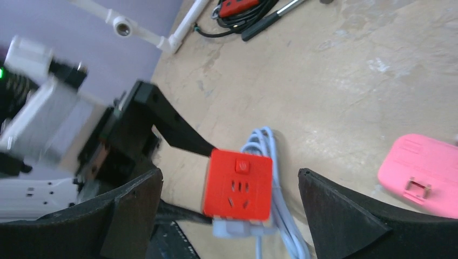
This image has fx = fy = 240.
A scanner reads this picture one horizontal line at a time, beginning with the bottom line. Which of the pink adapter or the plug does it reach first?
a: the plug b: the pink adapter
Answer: a: the plug
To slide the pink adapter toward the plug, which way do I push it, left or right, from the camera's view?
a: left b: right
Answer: a: left
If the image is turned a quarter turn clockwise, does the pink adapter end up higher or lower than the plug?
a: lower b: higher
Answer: a: lower
